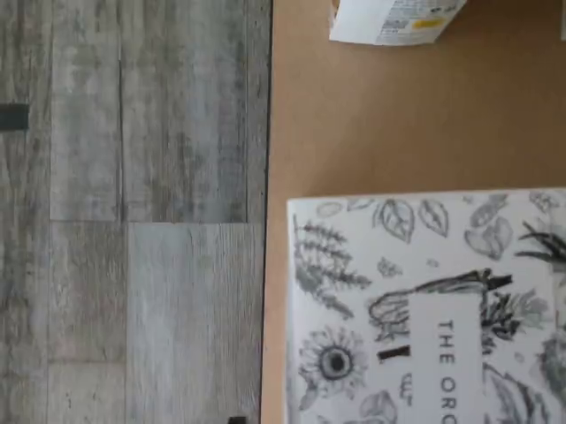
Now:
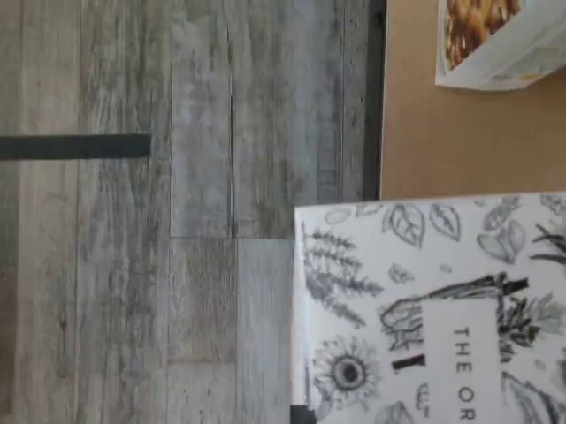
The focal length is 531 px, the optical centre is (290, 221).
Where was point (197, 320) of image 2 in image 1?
[81, 314]
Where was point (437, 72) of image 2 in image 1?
[330, 23]
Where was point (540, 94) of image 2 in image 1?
[450, 51]
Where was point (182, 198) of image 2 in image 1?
[64, 176]
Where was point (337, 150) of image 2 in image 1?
[241, 122]
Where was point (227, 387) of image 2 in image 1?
[115, 390]
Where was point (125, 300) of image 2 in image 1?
[1, 292]
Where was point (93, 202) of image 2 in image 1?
out of view
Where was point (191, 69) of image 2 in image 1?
[75, 31]
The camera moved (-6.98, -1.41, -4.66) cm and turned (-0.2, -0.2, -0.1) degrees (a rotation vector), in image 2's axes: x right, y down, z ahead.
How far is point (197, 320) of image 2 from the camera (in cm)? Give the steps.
In image 1: (81, 314)
Lens distortion: small
Corrected for the turn = (81, 314) rotated by (0.2, 0.2, 0.1) degrees = (83, 312)
Parallax in x = 83 − 197 = -114 px
Pixels from centre = 83 − 290 = -207 px
Depth = (focal length × move right − pixels from centre × move ahead) ÷ parallax = (531 × (-6.98) − (-207) × (-4.66)) ÷ (-114) = (-3706.38 − 964.62) ÷ (-114) = -4671 ÷ (-114) = 41.0 cm
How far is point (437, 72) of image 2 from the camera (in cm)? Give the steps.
In image 1: (330, 23)
Lens distortion: small
Corrected for the turn = (330, 23) rotated by (0.2, 0.2, 0.1) degrees = (332, 21)
Parallax in x = 332 − 437 = -105 px
Pixels from centre = 332 − 290 = 42 px
Depth = (focal length × move right − pixels from centre × move ahead) ÷ parallax = (531 × (-6.98) − 42 × (-4.66)) ÷ (-105) = (-3706.38 − (-195.72)) ÷ (-105) = -3510.66 ÷ (-105) = 33.4 cm
